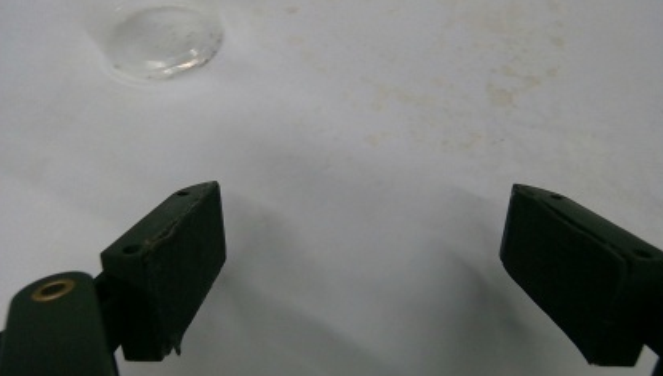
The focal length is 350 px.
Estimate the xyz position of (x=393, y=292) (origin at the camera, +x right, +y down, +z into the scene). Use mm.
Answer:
(19, 32, 106)

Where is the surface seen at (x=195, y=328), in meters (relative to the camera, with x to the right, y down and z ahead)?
(-0.039, 0.040, 0.099)

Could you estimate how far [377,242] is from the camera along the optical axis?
11.3 cm

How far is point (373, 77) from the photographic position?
146 millimetres

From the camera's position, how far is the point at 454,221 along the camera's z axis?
0.385ft

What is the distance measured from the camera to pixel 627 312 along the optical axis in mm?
60

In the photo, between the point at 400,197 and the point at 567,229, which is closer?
the point at 567,229

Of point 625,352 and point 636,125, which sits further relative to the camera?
point 636,125

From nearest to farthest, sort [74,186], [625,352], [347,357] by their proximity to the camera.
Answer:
[625,352], [347,357], [74,186]

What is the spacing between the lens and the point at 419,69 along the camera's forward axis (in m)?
0.149

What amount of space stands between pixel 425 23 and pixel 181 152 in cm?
12.4

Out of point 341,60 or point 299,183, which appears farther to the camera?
point 341,60

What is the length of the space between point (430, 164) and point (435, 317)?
5.4 centimetres

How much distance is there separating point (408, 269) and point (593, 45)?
0.477ft

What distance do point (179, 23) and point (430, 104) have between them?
0.382 ft

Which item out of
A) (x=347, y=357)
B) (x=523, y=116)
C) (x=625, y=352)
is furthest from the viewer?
(x=523, y=116)

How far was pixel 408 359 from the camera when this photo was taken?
0.320ft

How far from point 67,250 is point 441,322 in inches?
4.59

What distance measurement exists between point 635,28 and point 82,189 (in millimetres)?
252

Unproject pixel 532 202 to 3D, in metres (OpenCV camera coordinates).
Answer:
(0.046, 0.003, 0.079)

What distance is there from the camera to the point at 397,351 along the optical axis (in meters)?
0.098

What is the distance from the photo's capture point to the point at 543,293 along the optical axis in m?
0.076

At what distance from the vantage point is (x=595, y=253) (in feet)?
0.208
